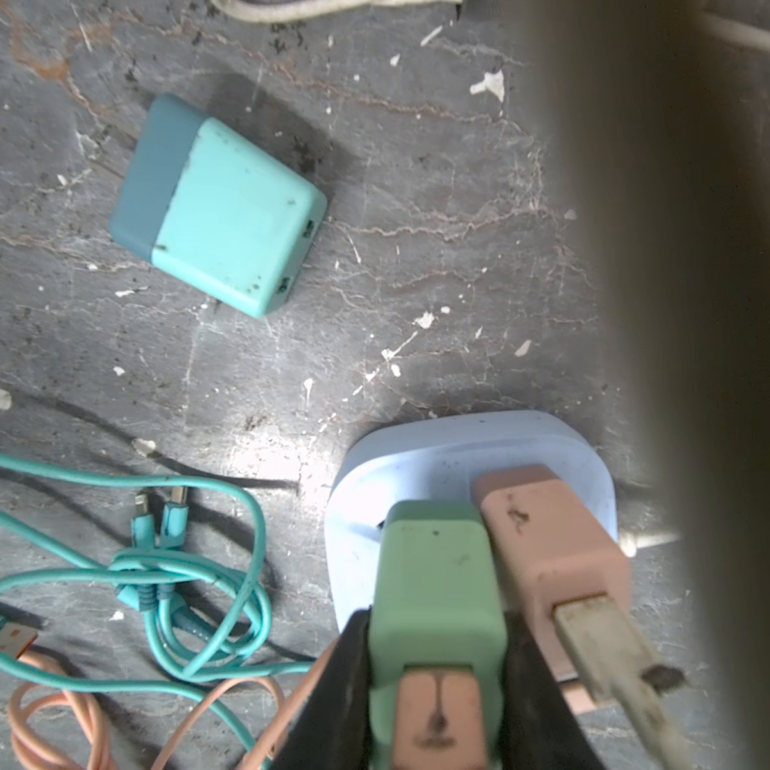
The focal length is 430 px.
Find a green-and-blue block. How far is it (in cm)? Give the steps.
Position in the image: (217, 212)
Endpoints: (179, 278), (250, 143)
Span in the image = √((250 − 179)² + (278 − 143)²) = 153 px
Physical span ≈ 4.0 cm
Depth = focal length × physical span / span in the image = 430 × 4.0 / 153 = 11.2 cm
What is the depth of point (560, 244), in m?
0.150
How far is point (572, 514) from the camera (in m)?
0.113
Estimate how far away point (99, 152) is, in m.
0.136
